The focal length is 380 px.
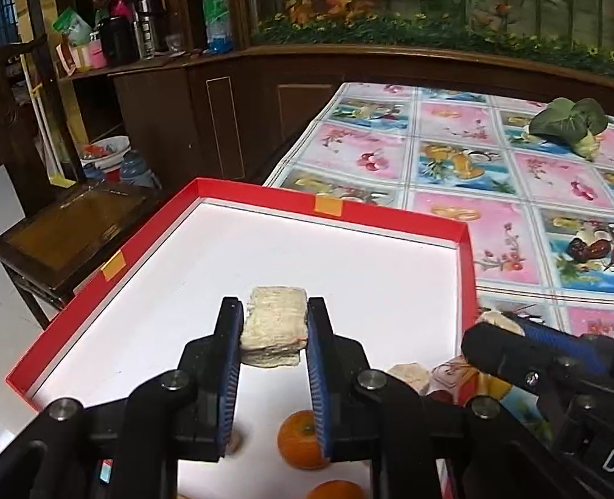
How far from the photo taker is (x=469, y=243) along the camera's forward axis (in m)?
0.281

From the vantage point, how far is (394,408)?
2.86 inches

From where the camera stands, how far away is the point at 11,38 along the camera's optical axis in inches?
116.82

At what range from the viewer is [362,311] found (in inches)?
10.37

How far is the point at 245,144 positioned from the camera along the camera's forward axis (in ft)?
5.214

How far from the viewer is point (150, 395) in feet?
0.237

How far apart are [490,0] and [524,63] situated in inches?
10.65

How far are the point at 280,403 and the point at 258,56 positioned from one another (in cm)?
143.0

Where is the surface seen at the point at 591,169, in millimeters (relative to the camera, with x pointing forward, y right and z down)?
(428, 424, -102)

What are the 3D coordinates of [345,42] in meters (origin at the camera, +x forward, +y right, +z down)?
(1.263, 0.162, -0.774)

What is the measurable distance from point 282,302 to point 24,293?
1.117 m

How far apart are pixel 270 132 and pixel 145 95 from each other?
0.577m

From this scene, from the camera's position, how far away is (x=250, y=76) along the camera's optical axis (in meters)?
1.402

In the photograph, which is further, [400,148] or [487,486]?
[400,148]

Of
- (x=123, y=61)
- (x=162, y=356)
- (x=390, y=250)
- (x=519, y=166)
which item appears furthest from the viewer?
(x=123, y=61)

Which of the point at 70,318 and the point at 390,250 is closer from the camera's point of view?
the point at 70,318

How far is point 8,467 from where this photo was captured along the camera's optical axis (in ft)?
0.149
